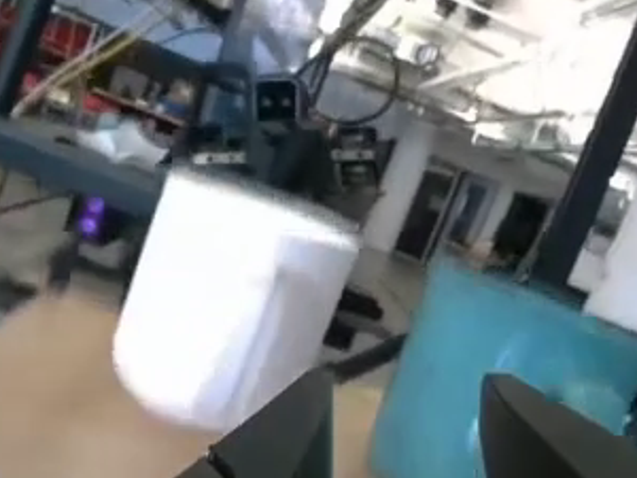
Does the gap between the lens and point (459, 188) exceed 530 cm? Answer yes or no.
No.
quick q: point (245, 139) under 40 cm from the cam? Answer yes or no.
No.
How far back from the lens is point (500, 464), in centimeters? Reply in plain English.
Point (500, 464) sits about 9.3 cm away.
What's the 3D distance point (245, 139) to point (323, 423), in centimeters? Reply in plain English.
approx 53.0 cm
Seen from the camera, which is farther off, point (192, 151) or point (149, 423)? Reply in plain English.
Point (192, 151) is more distant.
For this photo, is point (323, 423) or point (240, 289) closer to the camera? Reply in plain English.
Pretty sure it's point (323, 423).
